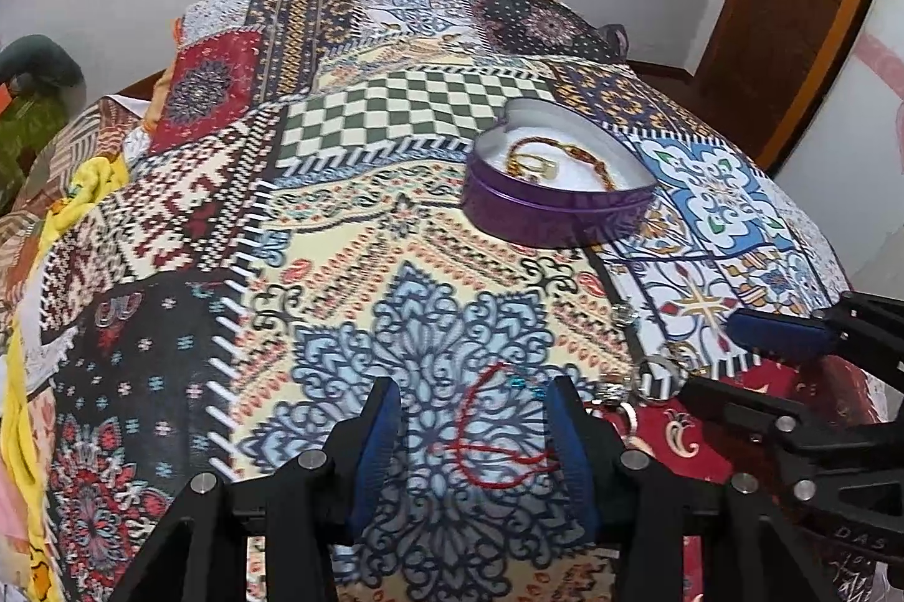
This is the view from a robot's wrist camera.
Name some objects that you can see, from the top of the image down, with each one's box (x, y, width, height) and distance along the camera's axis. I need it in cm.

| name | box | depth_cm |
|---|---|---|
| purple heart-shaped box | [461, 98, 195, 150] | 16.6 |
| gold bracelet | [505, 137, 111, 54] | 17.7 |
| red string bracelet | [445, 361, 114, 129] | 12.1 |

